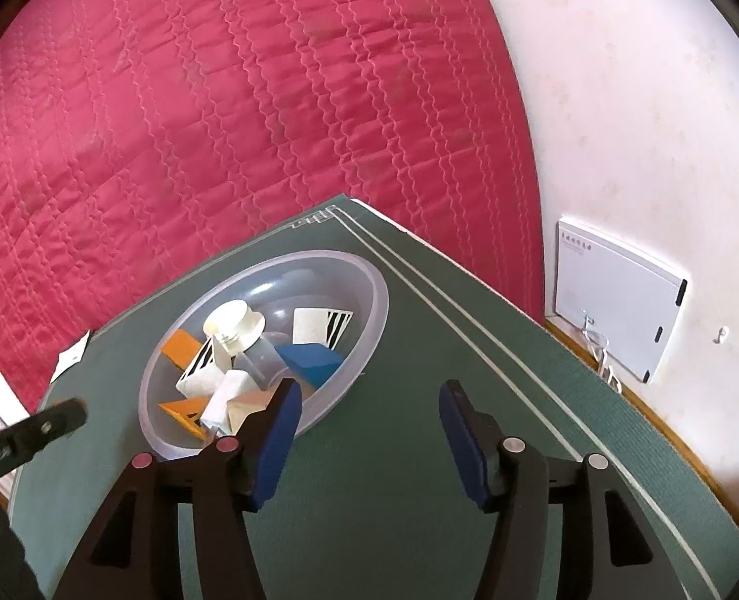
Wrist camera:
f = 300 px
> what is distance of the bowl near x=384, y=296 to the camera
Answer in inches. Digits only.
8.1
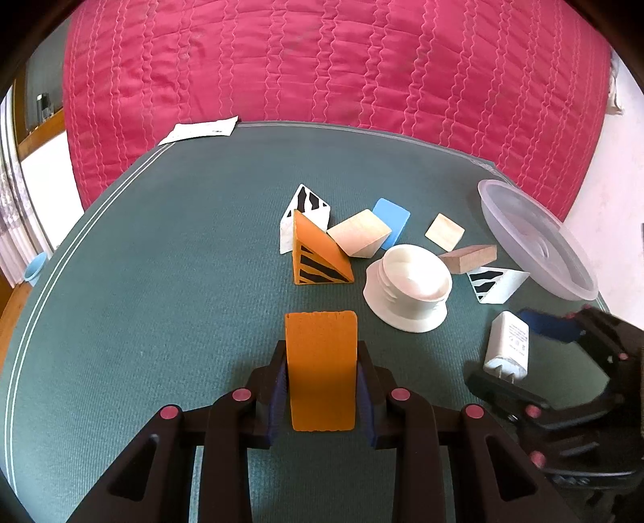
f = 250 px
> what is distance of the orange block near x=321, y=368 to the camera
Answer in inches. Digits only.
3.9
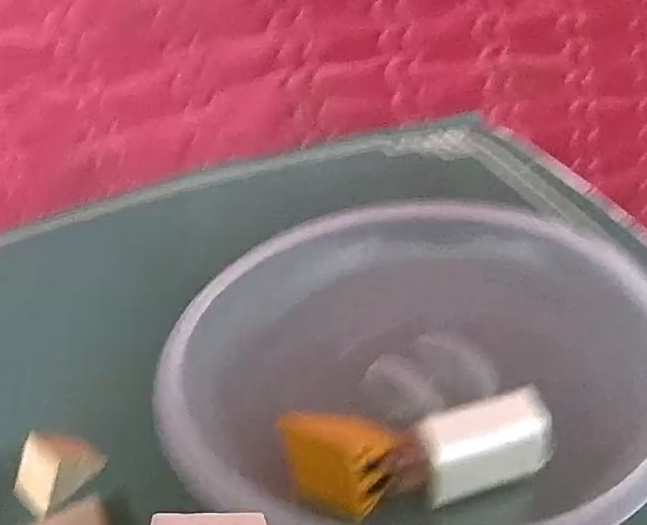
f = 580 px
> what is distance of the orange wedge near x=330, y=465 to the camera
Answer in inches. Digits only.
7.1
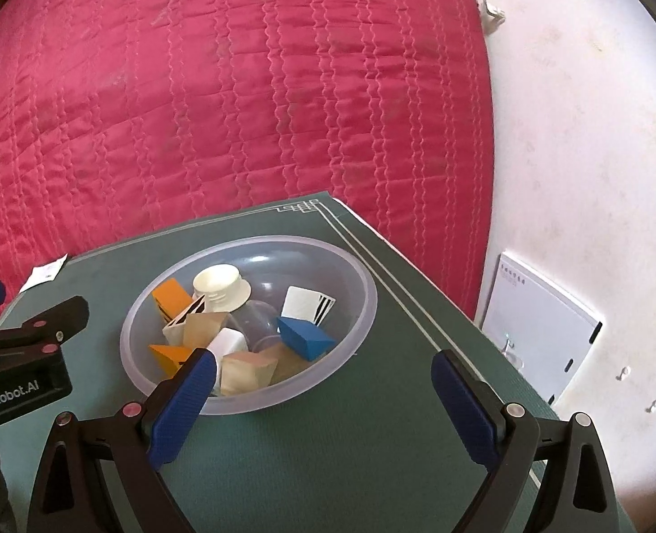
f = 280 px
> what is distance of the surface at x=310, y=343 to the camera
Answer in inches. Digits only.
6.9
